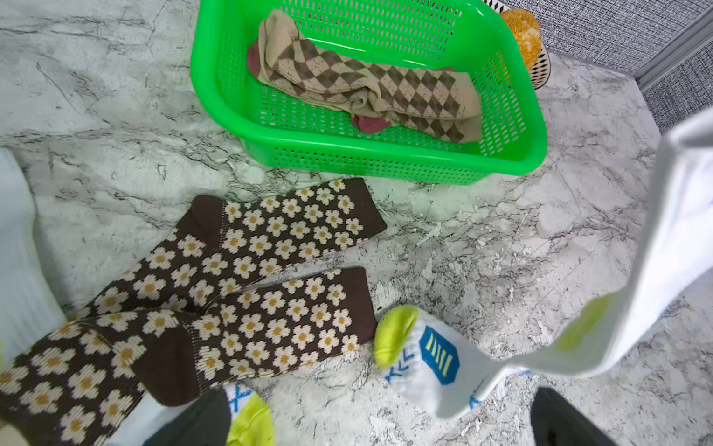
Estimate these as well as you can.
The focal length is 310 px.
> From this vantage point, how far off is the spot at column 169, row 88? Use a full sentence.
Relative to the camera, the spot at column 169, row 88 sits at a depth of 351 mm.
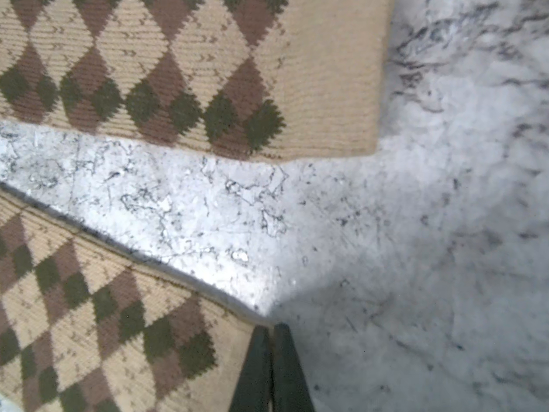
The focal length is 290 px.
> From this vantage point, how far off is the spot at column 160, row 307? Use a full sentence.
Relative to the camera, the spot at column 160, row 307 sits at a depth of 112 mm.
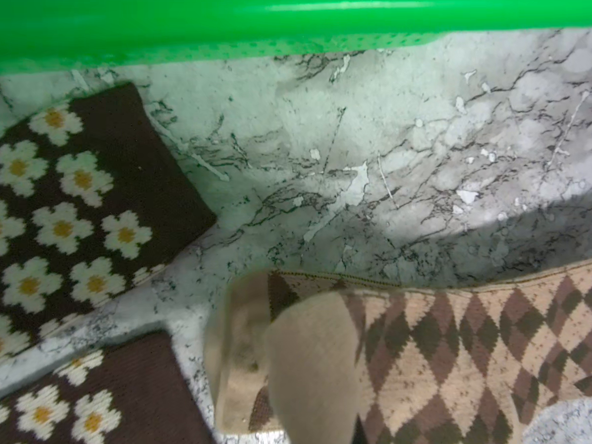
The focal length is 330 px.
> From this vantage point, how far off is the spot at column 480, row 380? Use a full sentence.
Relative to the camera, the spot at column 480, row 380 sits at a depth of 161 mm.
